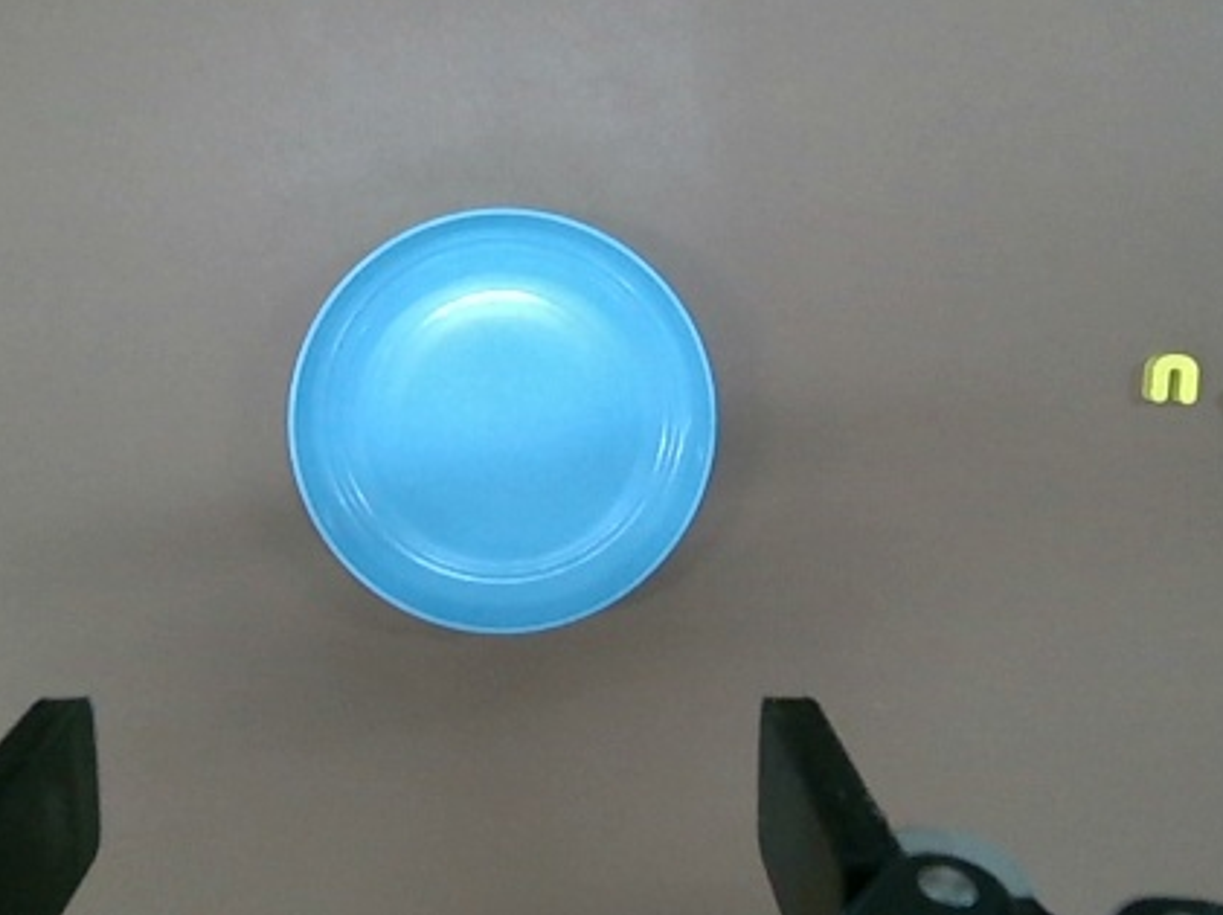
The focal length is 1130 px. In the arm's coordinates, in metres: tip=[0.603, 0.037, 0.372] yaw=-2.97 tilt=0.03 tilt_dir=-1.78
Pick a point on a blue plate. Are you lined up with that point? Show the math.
Blue plate: at (504, 384)
Spot straight below the gripper: (475, 378)
Gap right in the picture: about 0.014 m
Gap up in the picture: about -0.003 m
Picture right, in the arm's axes = (cos(yaw), sin(yaw)) = (cos(-2.97), sin(-2.97)) = (-0.985, -0.171)
Picture up, in the arm's axes = (-sin(yaw), cos(yaw)) = (0.171, -0.985)
Move = gap right * picture right + gap up * picture up = 0.014 * (-0.985, -0.171) + (-0.003) * (0.171, -0.985) = (-0.014, 0.001) m
New position = tip + move = (0.603, 0.037) + (-0.014, 0.001) = (0.589, 0.038) m
Length of the move = sqrt((-0.014)^2 + 0.001^2) = 0.014 m
Lined up (within 0.02 m)? 0.014 < 0.02, so yes
